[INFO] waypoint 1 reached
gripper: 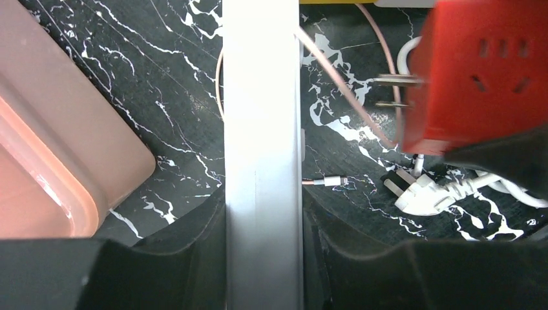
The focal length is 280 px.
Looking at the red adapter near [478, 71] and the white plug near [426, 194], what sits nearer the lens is the red adapter.
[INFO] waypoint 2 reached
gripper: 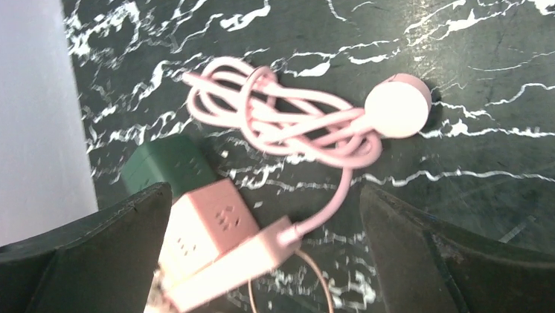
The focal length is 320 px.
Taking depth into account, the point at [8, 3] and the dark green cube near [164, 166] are 34 centimeters apart.
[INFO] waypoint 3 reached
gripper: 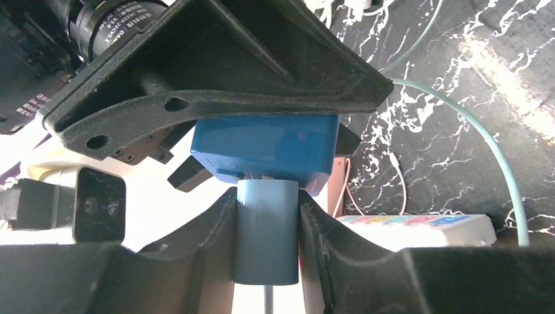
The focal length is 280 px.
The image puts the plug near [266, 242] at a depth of 11 centimeters.
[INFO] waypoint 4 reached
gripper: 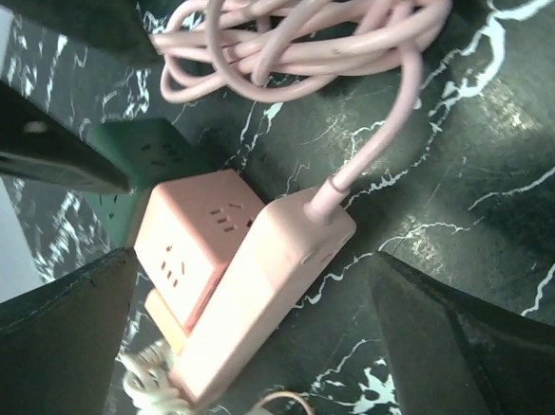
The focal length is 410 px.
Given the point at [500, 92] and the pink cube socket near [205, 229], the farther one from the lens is the pink cube socket near [205, 229].
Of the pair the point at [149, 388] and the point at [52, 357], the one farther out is the point at [149, 388].
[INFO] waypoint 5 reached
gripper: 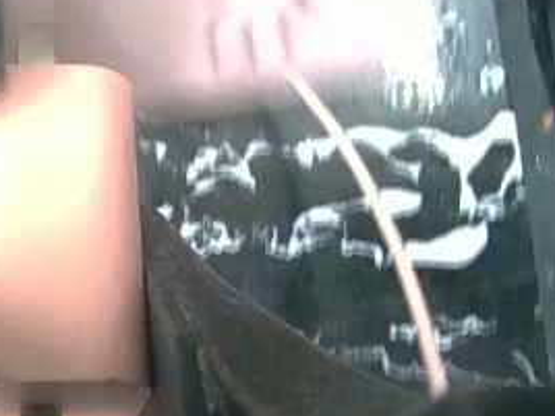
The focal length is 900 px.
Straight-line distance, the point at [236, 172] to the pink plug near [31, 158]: 15 centimeters.
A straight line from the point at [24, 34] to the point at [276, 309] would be 16 centimeters long.
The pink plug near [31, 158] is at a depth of 12 centimeters.
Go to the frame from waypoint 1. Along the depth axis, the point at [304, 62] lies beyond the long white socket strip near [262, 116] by 12 centimeters.
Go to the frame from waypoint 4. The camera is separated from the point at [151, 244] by 23 centimeters.
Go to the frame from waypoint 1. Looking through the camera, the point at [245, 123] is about 11 centimeters away.
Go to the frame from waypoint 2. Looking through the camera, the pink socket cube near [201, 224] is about 26 centimeters away.
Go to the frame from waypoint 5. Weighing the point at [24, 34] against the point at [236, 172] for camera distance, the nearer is the point at [24, 34].
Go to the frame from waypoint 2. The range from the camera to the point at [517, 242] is 20 centimeters.
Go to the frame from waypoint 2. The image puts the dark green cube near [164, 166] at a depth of 27 centimeters.
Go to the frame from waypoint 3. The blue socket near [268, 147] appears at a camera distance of 11 centimeters.
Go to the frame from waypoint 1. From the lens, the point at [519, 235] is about 24 centimeters away.
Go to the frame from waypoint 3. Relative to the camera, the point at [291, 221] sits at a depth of 11 centimeters.
